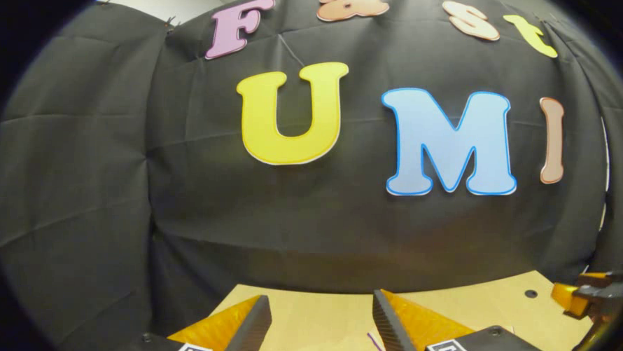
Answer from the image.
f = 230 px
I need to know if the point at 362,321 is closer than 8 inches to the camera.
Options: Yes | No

No

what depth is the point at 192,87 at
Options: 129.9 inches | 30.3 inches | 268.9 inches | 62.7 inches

30.3 inches

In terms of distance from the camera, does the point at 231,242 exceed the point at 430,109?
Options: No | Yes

Yes

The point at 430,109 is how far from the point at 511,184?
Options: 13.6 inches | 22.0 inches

13.6 inches

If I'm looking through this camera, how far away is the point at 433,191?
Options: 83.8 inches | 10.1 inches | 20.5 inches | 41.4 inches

20.5 inches

